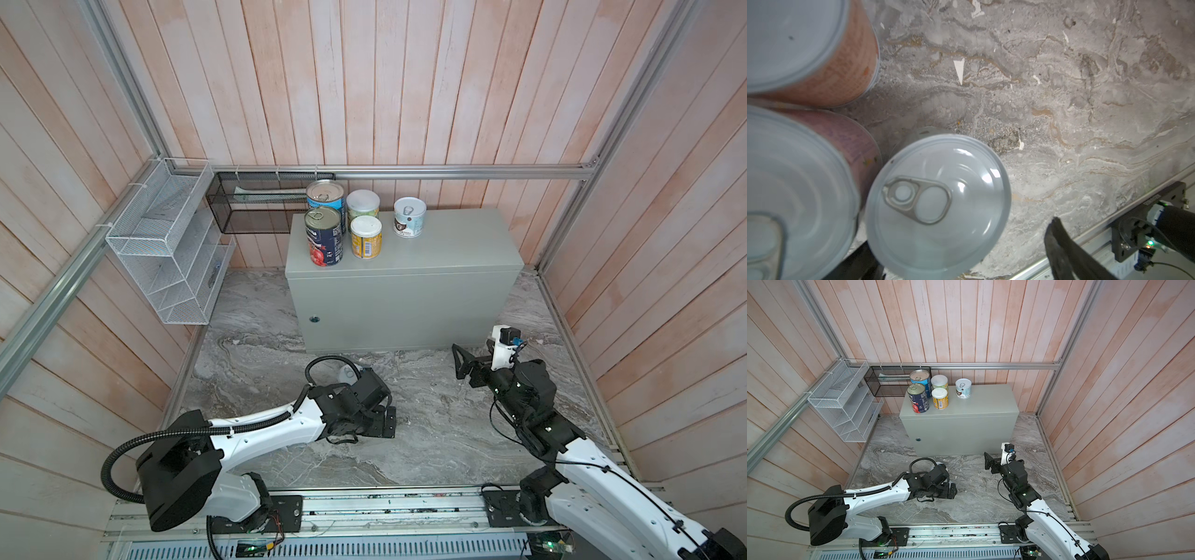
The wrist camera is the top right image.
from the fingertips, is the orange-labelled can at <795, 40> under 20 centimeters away Yes
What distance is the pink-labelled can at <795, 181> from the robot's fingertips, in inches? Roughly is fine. Approximately 3 inches
